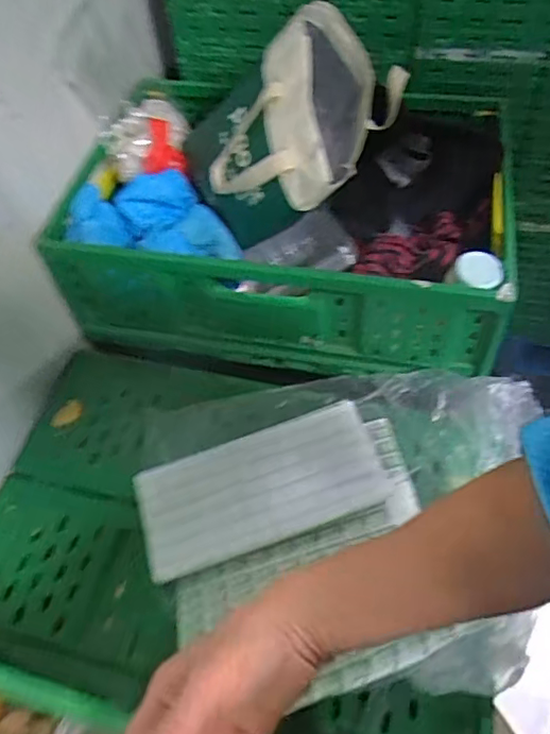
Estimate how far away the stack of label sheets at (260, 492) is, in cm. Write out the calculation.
Edge pixels: (143, 531), (375, 446)
Real size ≈ 29.1 cm
Size in the image = √((375 - 143)² + (531 - 446)²) = 247 px
Focal length ≈ 600 px
Depth = focal length · real size / size in the image = 600 · 29.1 / 247 = 70.7 cm
